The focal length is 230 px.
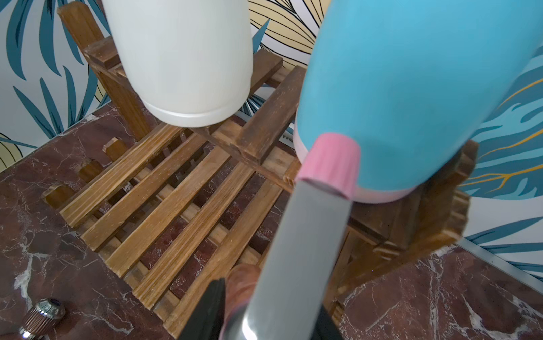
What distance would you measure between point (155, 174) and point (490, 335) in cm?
51.1

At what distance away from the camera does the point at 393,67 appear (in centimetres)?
7.7

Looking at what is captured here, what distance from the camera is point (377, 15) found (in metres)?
0.074

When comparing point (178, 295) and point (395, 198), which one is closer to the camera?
point (395, 198)

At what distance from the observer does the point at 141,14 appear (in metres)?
0.100

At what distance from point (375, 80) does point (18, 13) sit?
0.629 m

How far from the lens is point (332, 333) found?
0.223 feet

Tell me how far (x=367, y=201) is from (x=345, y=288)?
113 millimetres

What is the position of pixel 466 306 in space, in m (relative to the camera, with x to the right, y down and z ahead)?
(0.294, 0.193, 0.368)

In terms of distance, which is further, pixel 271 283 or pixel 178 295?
pixel 178 295

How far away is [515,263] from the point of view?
0.425 m

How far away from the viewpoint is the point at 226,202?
257 mm

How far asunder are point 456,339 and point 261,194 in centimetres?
34.6

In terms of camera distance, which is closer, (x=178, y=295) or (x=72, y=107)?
(x=178, y=295)

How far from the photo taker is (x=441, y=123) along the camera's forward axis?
8.6 centimetres

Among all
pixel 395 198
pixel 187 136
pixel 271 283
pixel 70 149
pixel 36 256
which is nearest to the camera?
pixel 271 283

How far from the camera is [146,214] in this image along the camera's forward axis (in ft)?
0.846

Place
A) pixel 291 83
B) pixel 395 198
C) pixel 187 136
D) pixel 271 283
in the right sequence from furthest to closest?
pixel 187 136
pixel 291 83
pixel 395 198
pixel 271 283

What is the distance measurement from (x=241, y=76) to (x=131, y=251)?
197 millimetres

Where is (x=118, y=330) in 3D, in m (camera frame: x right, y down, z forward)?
(-0.216, 0.210, 0.311)

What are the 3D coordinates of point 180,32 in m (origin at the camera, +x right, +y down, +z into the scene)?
(-0.044, -0.062, 0.105)

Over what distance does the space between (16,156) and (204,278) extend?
59.2cm

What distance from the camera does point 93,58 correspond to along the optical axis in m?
0.194
